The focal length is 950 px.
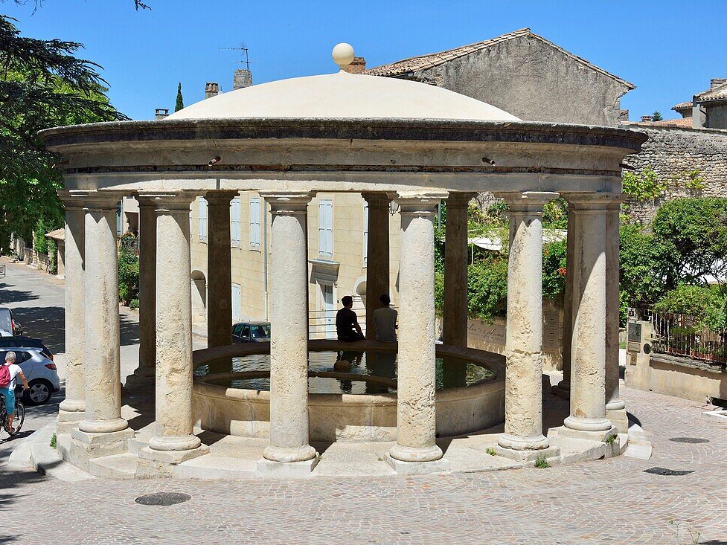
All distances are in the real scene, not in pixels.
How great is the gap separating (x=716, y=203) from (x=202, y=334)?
19876 mm

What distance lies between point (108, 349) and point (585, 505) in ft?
24.1

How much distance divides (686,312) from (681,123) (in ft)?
112

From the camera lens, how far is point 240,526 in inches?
440

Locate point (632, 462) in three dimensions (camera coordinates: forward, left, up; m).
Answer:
(14.59, -4.13, -2.91)

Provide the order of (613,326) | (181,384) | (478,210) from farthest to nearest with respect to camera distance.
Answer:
(478,210) → (613,326) → (181,384)

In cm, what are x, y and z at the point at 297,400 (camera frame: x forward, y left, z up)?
(1305, 91, -176)

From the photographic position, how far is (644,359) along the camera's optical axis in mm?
24208

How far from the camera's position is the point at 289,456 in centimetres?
1297

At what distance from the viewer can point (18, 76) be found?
1606 inches

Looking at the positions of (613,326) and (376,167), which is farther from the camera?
(613,326)

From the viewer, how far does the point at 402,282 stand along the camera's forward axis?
43.3ft

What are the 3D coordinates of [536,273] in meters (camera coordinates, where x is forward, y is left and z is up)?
(13.80, -2.51, -0.01)

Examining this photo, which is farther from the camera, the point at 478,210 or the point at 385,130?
the point at 478,210

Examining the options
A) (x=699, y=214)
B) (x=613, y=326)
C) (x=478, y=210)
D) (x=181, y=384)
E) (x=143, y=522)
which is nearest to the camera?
(x=143, y=522)

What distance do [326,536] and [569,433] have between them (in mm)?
5584

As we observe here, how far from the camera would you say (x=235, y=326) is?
30.8 m

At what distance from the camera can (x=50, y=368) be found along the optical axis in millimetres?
23164

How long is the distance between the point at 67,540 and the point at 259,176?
528cm

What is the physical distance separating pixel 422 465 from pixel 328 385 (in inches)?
151

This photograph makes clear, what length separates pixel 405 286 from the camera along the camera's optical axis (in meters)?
13.1

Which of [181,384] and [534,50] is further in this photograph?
[534,50]

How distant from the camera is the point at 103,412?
14.4 m
